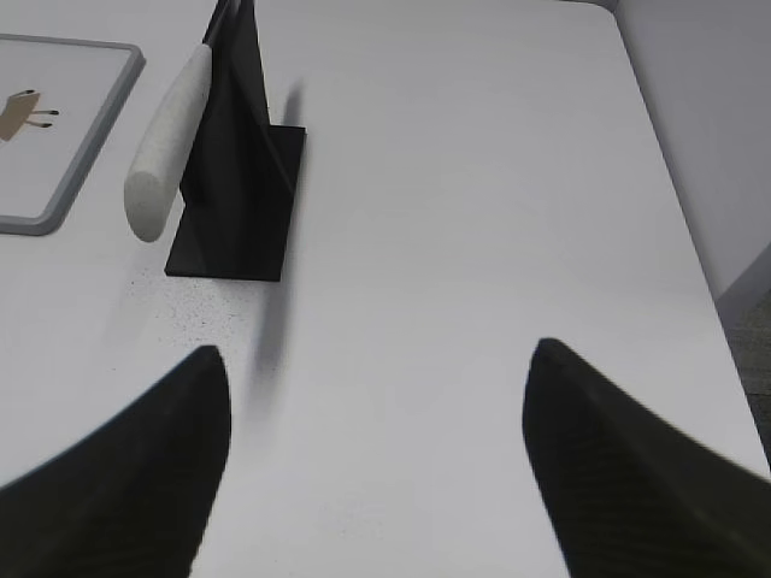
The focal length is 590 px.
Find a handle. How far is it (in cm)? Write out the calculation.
Pixel: (159, 163)
Edge pixels: (146, 133), (190, 148)
Apparent span = sqrt((190 - 146)^2 + (148 - 133)^2) = 46 px
True span ≈ 2.2 cm
Distance from the camera = focal length * true span / apparent span = 590 * 2.2 / 46 = 28.2 cm
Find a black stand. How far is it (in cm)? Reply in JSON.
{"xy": [239, 180], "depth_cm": 39.5}
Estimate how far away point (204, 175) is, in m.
0.333
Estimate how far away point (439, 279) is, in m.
0.418
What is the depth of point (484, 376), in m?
0.376
